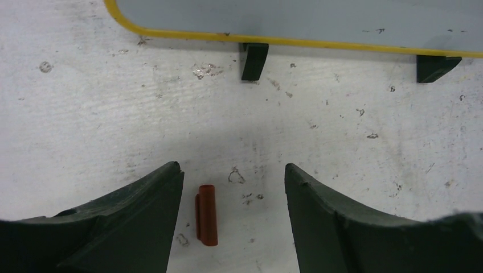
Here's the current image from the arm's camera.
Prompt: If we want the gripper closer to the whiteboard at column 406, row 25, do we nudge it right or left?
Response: right

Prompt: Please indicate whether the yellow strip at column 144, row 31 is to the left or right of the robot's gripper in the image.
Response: left

